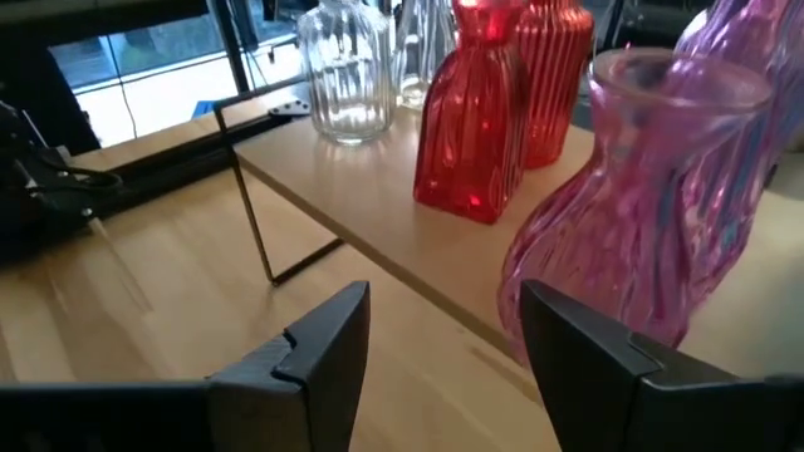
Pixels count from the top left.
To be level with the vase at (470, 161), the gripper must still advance 0.109 m.
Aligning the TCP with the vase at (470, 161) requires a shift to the right.
